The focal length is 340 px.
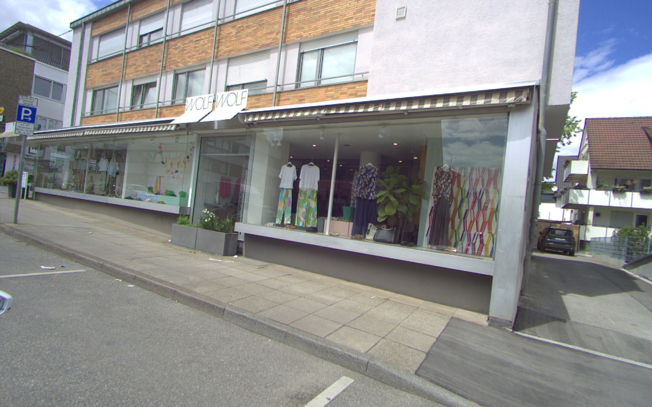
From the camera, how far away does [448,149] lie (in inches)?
260

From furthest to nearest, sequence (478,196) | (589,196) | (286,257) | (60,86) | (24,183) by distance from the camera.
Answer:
1. (60,86)
2. (589,196)
3. (24,183)
4. (286,257)
5. (478,196)

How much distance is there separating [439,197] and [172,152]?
9.33 m

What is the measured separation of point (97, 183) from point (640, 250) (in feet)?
76.4

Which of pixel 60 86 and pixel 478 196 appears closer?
pixel 478 196

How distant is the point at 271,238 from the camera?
7536 millimetres

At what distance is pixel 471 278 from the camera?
17.5 ft

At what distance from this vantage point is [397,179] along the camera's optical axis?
662cm

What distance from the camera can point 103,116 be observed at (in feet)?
55.7

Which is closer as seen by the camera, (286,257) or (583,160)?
(286,257)

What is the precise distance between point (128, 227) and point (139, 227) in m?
0.60

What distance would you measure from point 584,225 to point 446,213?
2936 centimetres

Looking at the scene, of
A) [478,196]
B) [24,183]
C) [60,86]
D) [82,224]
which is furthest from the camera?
[60,86]

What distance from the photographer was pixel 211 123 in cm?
841

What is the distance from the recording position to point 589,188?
28215 mm

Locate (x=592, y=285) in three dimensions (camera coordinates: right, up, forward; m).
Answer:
(7.45, -1.98, 9.43)

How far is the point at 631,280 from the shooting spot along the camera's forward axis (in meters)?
11.3

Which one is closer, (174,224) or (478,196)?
(478,196)

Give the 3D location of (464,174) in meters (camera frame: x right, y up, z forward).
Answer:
(2.60, 0.70, 6.37)

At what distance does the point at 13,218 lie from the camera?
9782 millimetres

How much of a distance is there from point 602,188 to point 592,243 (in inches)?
252

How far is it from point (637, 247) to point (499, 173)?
45.1 ft

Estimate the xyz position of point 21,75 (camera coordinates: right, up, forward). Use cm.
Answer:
(-2612, 1127, 2858)
